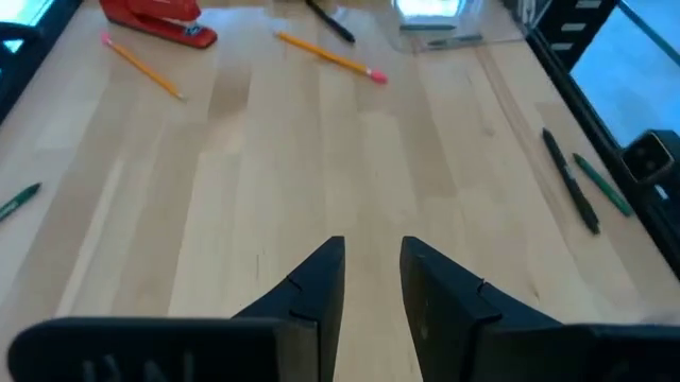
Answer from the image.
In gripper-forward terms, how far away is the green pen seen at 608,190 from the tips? 25.8 centimeters or so.
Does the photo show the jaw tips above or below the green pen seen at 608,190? In the photo, the jaw tips are below the green pen seen at 608,190.
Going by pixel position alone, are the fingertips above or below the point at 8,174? In the photo, the fingertips are below the point at 8,174.
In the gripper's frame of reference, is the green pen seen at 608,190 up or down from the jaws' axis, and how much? The up/down move of the end effector in its own frame that lines it up with the green pen seen at 608,190 is 6.8 centimeters down.
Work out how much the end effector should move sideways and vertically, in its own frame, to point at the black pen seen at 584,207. The gripper should go 24.5 centimeters right and 8.0 centimeters down.
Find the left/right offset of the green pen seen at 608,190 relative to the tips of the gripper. Just about 28.0 centimeters right.
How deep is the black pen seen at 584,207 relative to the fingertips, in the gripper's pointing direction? 23.9 centimeters more.
